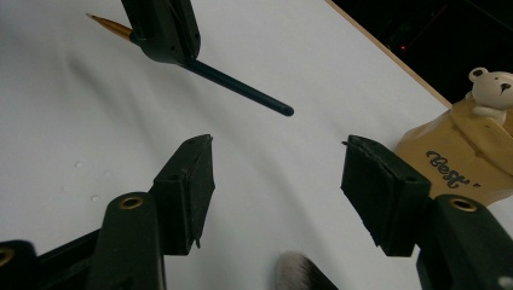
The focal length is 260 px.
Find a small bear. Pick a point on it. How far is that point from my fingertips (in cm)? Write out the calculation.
Where the fingertips would meet: pixel (276, 160), depth ≈ 11.2 cm
Small bear: pixel (490, 93), depth ≈ 17.0 cm
Forward = object depth - fingertip depth = 17.0 - 11.2 = 5.8 cm
Right of the fingertips ≈ 14.4 cm
Down from the fingertips ≈ -4.0 cm
Straight-line distance = √(forward² + right² + down²) = √(5.8² + 14.4² + (-4.0)²) = 16.0 cm
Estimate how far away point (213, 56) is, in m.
0.244
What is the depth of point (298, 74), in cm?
28.0
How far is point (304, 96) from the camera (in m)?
0.257
